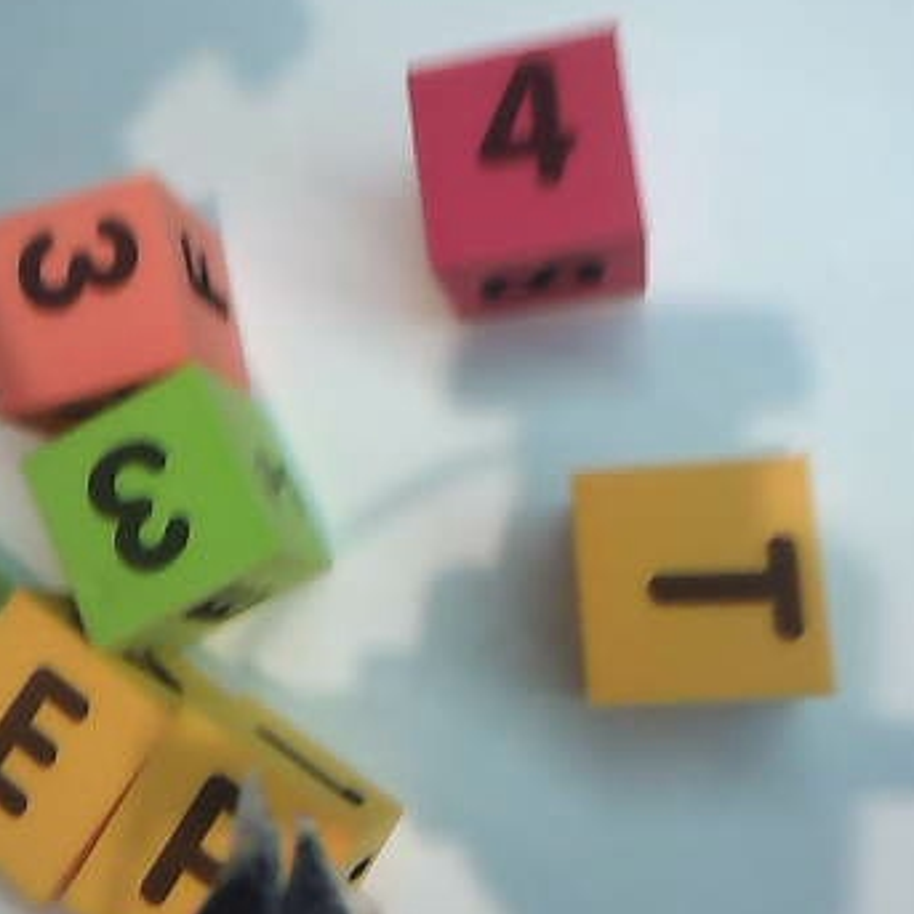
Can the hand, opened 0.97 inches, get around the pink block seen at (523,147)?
No.
